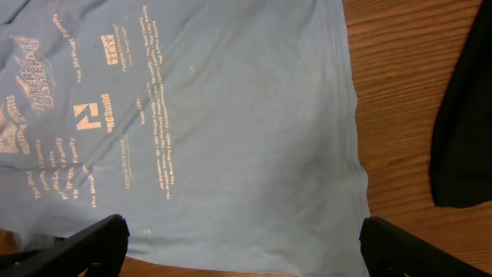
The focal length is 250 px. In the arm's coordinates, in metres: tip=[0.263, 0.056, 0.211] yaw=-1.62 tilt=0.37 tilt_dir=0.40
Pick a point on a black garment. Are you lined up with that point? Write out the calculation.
Black garment: at (460, 170)
Spot straight below the gripper: (273, 148)
Gap right in the picture ≈ 0.200 m
Gap up in the picture ≈ -0.015 m
Picture right, in the arm's axes = (cos(yaw), sin(yaw)) = (cos(-1.62), sin(-1.62)) = (-0.049, -0.999)
Picture up, in the arm's axes = (-sin(yaw), cos(yaw)) = (0.999, -0.049)
Move = gap right × picture right + gap up × picture up = 0.200 × (-0.049, -0.999) + (-0.015) × (0.999, -0.049) = (-0.025, -0.199) m
Target = tip + move = (0.263, 0.056) + (-0.025, -0.199) = (0.238, -0.143) m
Length of the move = √((-0.025)² + (-0.199)²) = 0.201 m
Lined up (within 0.02 m)? 0.201 ≥ 0.02, so no
